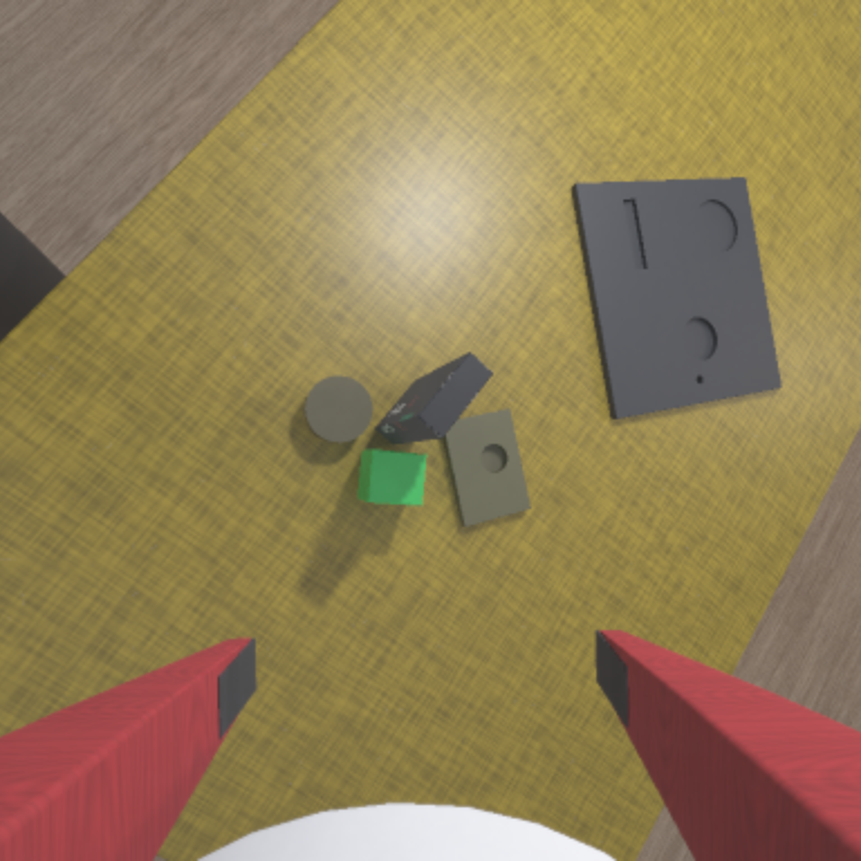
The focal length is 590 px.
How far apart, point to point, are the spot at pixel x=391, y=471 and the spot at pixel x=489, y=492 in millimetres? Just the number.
95
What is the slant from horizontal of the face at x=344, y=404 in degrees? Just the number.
0
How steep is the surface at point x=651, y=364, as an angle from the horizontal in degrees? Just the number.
0
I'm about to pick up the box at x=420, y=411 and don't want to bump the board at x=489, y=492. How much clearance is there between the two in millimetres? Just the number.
17
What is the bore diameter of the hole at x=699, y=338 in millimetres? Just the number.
39
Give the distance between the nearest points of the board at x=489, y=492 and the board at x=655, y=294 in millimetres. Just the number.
94
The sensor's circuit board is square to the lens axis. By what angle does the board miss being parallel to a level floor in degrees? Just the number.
17
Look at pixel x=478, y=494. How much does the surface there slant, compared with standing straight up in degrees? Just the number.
90
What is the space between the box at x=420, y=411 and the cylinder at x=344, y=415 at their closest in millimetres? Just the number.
7
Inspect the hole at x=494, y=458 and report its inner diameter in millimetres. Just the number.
23
